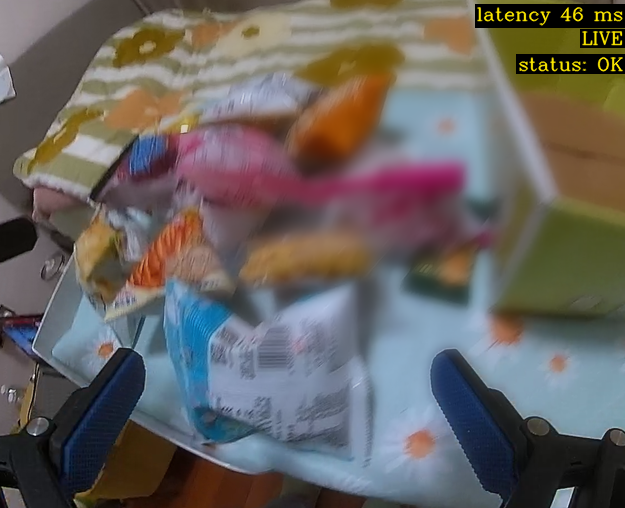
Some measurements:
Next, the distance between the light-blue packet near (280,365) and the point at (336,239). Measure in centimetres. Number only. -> 8.1
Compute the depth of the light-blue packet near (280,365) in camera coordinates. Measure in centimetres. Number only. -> 16.8
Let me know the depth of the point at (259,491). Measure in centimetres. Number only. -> 81.2
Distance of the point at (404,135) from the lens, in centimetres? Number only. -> 33.3
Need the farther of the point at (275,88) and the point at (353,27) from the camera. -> point at (353,27)
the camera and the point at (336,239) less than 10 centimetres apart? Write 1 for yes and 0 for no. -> 0
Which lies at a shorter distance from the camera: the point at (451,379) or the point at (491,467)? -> point at (491,467)
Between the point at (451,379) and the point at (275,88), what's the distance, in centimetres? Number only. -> 31.2
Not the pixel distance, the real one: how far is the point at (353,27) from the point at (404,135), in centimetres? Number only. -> 79.3
